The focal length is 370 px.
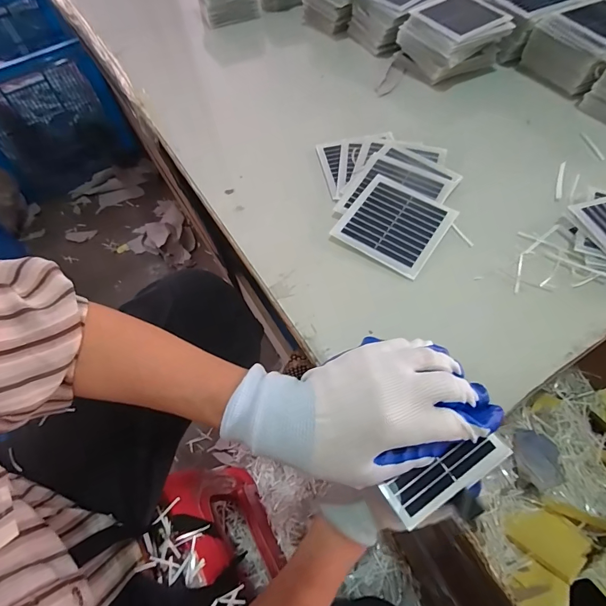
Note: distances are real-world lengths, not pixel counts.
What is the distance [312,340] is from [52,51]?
1.60 metres

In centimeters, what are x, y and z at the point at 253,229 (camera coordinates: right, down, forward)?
(-12.1, -18.0, 89.9)

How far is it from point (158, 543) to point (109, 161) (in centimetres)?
165.1

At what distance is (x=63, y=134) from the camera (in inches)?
59.98

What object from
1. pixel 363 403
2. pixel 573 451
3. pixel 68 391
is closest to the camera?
pixel 363 403

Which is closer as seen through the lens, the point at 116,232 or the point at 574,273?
the point at 574,273

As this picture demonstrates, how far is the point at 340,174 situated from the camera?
41.6cm

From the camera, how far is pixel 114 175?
5.405 ft

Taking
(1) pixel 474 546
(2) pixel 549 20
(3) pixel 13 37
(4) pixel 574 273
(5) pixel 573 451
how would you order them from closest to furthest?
(4) pixel 574 273 < (1) pixel 474 546 < (2) pixel 549 20 < (5) pixel 573 451 < (3) pixel 13 37

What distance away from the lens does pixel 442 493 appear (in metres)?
0.24

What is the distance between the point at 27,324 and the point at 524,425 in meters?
0.80

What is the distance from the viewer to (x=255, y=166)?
851mm

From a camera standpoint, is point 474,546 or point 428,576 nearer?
point 474,546

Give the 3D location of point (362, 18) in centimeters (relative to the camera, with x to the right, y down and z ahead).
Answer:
(9.2, -43.8, 57.0)

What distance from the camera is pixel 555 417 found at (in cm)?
71.3

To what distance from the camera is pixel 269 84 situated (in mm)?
760

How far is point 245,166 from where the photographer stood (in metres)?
0.85

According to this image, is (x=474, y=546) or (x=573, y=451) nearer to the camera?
(x=474, y=546)

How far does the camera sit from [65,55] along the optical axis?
4.342 feet

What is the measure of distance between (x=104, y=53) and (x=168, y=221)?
0.89 meters

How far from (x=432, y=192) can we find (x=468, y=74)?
0.26 metres

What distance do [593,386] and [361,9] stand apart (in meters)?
0.88

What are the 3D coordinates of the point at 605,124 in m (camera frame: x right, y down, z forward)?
(0.363, -0.214, 0.444)
